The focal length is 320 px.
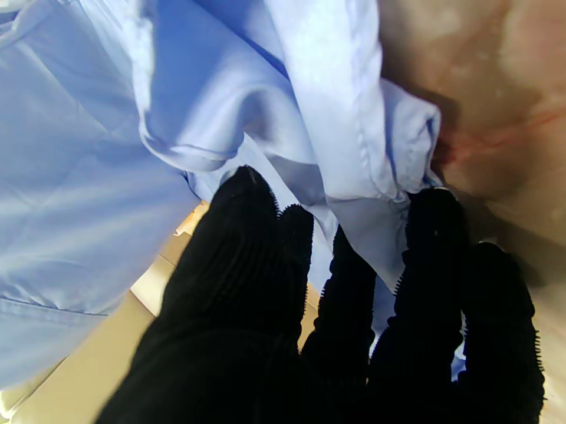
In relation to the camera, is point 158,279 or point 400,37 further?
point 158,279

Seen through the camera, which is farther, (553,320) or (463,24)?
(553,320)

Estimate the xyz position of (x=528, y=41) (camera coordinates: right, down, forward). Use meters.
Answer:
(0.050, -0.035, 0.062)

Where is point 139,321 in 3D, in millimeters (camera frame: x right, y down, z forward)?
(-228, 176, 528)

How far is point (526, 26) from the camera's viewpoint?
0.198 ft

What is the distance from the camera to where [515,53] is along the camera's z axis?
6.5 centimetres

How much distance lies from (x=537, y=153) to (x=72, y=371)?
2.010 feet

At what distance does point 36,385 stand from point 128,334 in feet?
0.448

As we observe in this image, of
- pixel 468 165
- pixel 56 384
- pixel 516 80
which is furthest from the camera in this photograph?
pixel 56 384

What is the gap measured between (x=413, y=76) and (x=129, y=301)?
587 mm

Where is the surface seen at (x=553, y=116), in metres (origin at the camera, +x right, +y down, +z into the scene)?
(0.060, -0.021, 0.067)

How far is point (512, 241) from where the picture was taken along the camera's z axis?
0.099 meters

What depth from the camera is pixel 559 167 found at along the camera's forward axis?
0.073 meters

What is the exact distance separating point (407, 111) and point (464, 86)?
0.57 inches

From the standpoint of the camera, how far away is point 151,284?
1.808 ft

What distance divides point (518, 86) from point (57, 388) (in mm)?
622

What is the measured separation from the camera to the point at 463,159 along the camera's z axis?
93mm

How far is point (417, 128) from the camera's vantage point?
8.5 cm

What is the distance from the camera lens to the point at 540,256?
0.094m

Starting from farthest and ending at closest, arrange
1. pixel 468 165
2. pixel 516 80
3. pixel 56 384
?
pixel 56 384 > pixel 468 165 > pixel 516 80

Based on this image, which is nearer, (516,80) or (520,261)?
(516,80)

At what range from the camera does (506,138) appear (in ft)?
0.257
